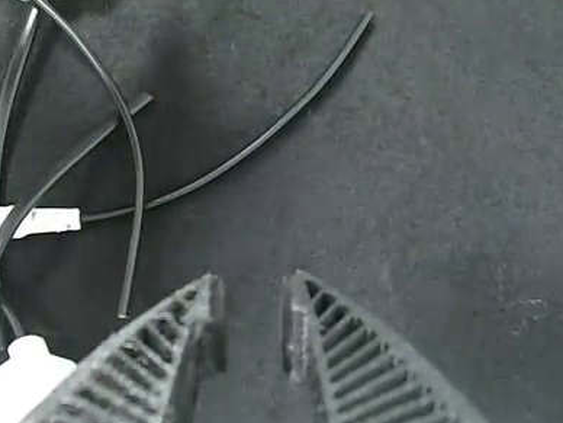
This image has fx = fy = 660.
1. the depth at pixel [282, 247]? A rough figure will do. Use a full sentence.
Pixel [282, 247] is at a depth of 215 mm.
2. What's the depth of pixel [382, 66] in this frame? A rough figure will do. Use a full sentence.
Pixel [382, 66] sits 233 mm from the camera.
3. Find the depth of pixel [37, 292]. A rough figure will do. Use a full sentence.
Pixel [37, 292] has a depth from the camera of 214 mm.
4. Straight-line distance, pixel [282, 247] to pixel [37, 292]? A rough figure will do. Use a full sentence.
The 3D distance between pixel [282, 247] and pixel [37, 292] comes to 81 mm.
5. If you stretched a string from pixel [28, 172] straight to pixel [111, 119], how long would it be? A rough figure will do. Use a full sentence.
The 3D distance between pixel [28, 172] and pixel [111, 119] comes to 33 mm.
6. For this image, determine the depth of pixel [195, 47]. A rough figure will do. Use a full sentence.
The range from the camera to pixel [195, 47] is 238 mm.
